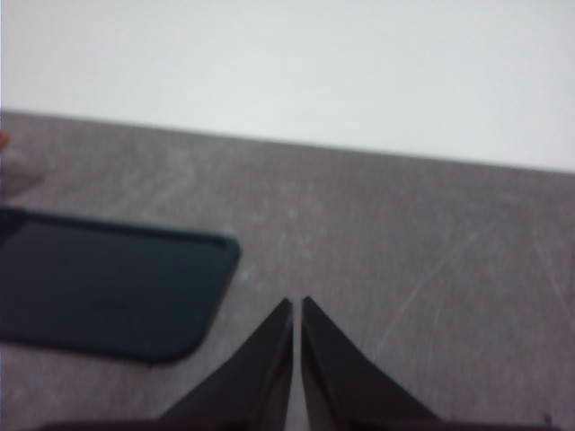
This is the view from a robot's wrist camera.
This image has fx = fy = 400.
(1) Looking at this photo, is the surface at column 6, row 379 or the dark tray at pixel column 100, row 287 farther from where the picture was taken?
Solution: the dark tray at pixel column 100, row 287
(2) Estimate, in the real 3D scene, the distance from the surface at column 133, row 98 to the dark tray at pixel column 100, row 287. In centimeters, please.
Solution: ~48.0 centimeters
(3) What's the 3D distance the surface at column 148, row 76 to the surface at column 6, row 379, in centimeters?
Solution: ~56.1 centimeters
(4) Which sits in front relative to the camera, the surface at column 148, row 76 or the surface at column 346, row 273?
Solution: the surface at column 346, row 273
